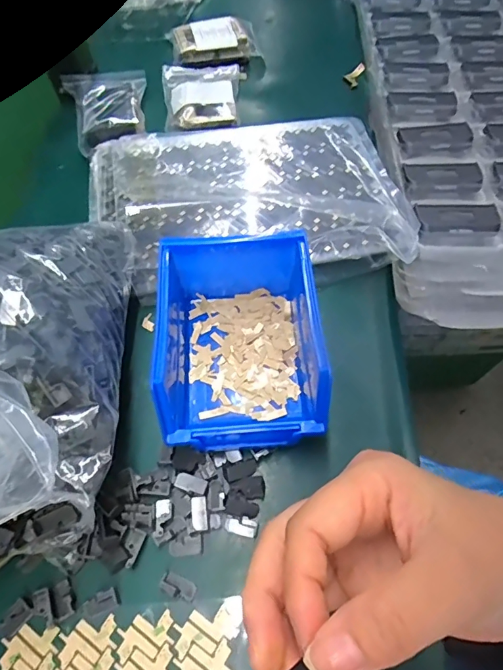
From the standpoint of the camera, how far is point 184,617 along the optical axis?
0.861 feet

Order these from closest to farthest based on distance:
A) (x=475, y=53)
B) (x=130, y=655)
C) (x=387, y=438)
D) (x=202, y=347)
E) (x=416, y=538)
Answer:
(x=416, y=538)
(x=130, y=655)
(x=387, y=438)
(x=202, y=347)
(x=475, y=53)

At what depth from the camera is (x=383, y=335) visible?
35.3 centimetres

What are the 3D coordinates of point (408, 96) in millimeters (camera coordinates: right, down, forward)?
(180, -273, 502)

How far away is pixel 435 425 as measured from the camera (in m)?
1.118

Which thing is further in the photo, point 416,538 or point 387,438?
point 387,438

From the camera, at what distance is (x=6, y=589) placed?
275 millimetres

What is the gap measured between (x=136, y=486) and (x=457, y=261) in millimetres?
327

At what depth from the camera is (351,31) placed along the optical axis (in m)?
0.586

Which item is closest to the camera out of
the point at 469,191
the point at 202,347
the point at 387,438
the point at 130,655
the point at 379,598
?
the point at 379,598

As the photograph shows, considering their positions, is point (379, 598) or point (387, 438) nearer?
point (379, 598)

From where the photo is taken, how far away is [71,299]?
0.270 metres

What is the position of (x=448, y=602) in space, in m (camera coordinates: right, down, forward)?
(0.058, 0.079, 0.130)

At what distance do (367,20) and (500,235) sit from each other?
15.07 inches

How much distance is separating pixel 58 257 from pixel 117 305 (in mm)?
50

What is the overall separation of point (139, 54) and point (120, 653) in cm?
68.2

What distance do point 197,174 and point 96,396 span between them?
0.864 feet

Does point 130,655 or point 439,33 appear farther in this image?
point 439,33

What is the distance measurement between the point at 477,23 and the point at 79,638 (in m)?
0.791

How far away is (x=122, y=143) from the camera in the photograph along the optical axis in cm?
44.9

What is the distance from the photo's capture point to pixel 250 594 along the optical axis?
0.513 feet

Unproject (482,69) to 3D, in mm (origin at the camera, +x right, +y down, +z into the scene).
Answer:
(276, -317, 524)

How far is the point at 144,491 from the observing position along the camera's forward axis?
292 millimetres
